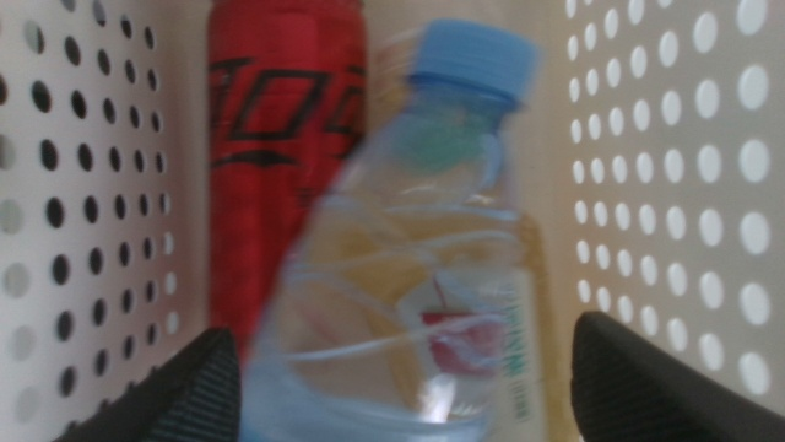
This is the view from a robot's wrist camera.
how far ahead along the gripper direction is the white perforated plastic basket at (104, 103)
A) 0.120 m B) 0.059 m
B
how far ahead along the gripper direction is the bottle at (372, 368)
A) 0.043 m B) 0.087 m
A
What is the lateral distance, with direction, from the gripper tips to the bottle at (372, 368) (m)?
left 0.010 m
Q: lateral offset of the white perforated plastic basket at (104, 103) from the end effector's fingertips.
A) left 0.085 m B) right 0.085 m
A
